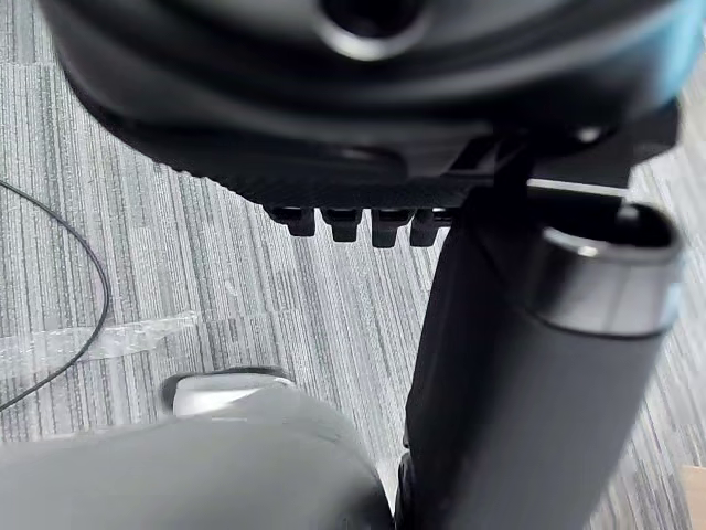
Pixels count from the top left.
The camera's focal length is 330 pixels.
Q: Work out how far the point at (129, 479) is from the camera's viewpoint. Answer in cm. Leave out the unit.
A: 9.0
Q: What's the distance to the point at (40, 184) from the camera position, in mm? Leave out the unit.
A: 524
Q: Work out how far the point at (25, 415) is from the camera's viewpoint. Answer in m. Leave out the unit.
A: 0.450
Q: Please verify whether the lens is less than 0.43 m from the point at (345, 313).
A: Nope
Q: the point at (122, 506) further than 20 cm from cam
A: Nope
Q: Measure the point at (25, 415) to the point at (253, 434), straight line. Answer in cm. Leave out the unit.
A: 56.5
